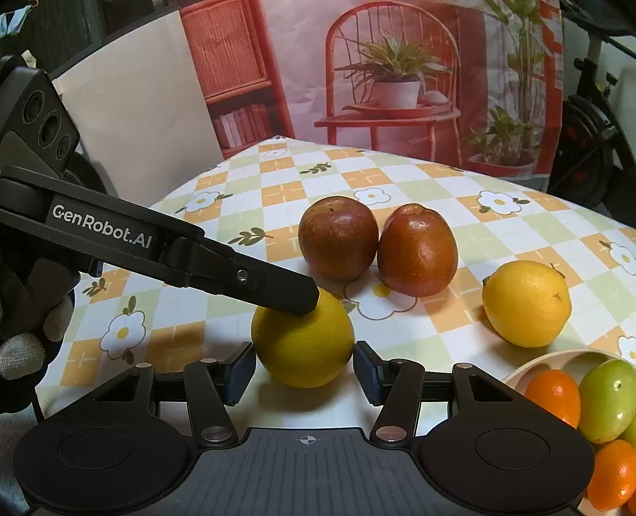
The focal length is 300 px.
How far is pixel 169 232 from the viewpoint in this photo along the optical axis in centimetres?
8.0

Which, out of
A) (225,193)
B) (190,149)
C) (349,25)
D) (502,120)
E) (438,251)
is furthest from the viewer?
(190,149)

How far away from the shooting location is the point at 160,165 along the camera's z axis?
1.04 metres

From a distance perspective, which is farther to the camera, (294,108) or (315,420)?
(294,108)

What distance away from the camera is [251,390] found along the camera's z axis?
179 mm

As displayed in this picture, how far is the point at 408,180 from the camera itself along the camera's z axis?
0.35 meters

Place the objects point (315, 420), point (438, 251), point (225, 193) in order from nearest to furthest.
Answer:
1. point (315, 420)
2. point (438, 251)
3. point (225, 193)

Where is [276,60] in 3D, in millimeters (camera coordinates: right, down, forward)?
(-73, -554, 608)

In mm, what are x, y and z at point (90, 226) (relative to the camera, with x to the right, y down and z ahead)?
(-61, -15, 68)

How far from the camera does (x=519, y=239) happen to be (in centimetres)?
23.4

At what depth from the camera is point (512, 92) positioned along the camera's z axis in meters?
0.65

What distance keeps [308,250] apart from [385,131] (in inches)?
28.50

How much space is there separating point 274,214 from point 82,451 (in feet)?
1.02

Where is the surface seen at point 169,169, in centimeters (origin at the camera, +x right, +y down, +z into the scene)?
(-54.7, -43.9, 105.9)

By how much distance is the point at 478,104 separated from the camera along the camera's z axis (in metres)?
0.70

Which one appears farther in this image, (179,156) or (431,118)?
(179,156)

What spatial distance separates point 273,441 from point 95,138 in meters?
1.35

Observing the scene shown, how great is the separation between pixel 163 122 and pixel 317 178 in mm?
907

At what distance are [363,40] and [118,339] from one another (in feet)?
2.71

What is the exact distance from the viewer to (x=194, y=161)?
1056 mm

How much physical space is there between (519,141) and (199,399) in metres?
1.18

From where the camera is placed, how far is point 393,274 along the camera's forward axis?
19.7cm
